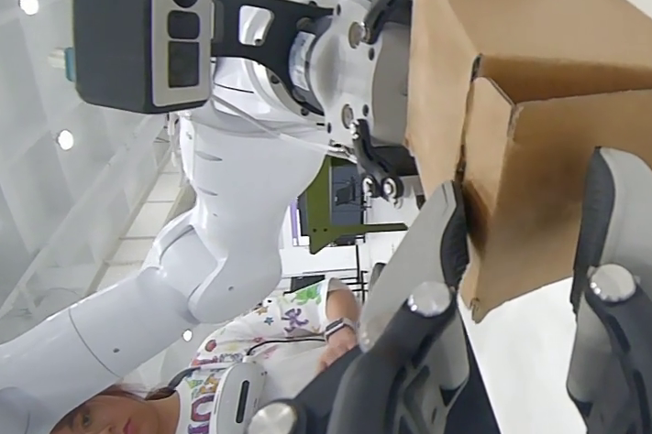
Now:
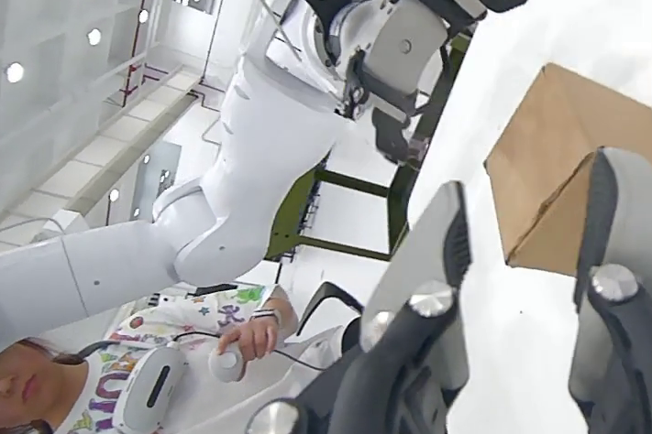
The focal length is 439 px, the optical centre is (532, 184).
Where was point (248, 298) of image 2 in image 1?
[307, 298]
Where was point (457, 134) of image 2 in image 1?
hidden
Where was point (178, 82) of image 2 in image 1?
hidden
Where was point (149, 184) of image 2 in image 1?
hidden
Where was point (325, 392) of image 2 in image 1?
on the gripper
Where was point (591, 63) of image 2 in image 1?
out of view
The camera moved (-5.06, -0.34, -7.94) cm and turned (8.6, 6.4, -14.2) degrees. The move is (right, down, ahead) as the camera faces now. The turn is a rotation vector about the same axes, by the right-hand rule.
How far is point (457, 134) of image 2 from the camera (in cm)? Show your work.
Same point in image 1: hidden, so can't triangulate
Estimated depth: about 59.4 cm
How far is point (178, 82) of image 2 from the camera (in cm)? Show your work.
Same point in image 1: hidden, so can't triangulate
Estimated depth: about 580.7 cm
